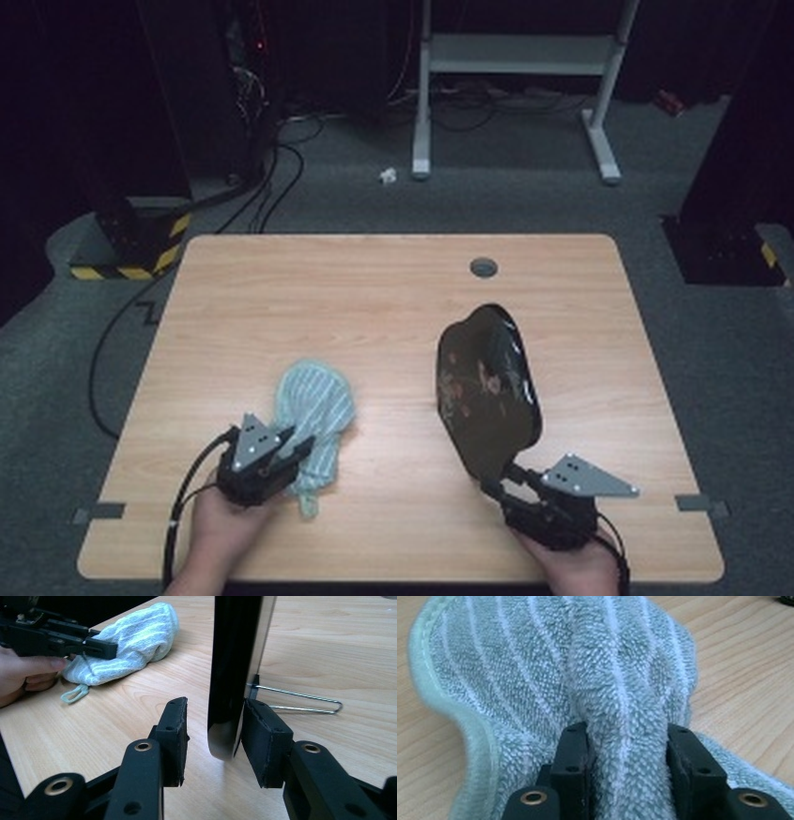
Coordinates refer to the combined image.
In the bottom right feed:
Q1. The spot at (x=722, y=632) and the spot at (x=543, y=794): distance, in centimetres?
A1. About 17.8 cm apart.

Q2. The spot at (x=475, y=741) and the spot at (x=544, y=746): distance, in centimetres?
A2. About 2.3 cm apart.

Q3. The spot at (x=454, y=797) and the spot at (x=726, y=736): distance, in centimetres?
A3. About 12.2 cm apart.

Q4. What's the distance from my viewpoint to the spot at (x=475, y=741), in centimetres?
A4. That's 10.4 cm.

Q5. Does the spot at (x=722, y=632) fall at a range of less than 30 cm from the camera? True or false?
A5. True

